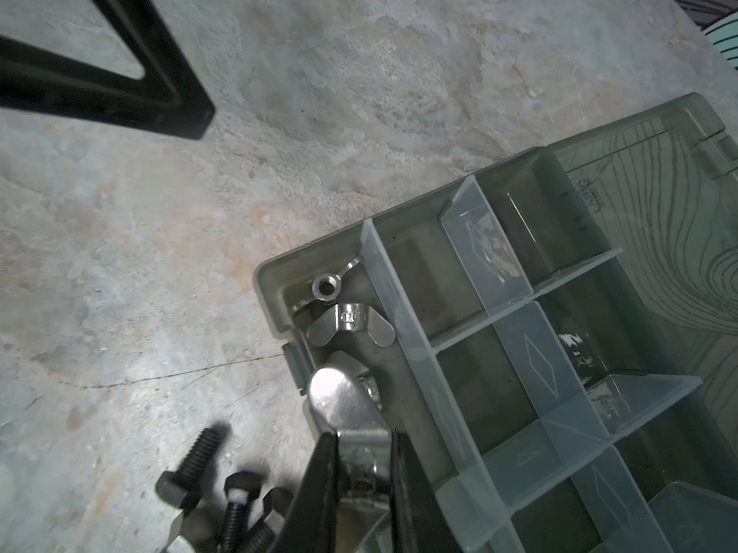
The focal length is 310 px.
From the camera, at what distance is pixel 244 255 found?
0.211 metres

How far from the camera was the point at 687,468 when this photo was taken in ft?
0.650

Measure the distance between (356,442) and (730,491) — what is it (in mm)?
230

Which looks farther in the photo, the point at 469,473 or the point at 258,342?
the point at 258,342

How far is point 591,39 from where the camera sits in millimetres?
296

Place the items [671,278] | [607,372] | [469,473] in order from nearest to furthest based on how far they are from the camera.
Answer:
[469,473] → [607,372] → [671,278]

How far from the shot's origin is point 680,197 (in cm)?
26.5

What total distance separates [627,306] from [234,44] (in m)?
0.332

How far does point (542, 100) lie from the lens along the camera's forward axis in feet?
0.893

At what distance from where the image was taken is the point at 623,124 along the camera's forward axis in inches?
10.54

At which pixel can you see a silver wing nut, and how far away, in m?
[346, 402], 0.095 m

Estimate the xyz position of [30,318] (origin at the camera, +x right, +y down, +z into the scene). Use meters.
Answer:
(-0.207, 0.024, 0.186)

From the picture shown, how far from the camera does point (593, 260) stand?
18.4cm

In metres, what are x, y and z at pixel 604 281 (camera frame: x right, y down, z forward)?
(0.148, 0.003, 0.201)

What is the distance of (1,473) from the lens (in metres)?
0.168

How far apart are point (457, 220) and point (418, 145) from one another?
0.077 meters

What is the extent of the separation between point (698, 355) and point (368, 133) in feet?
0.949

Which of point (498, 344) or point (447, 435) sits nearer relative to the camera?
point (447, 435)
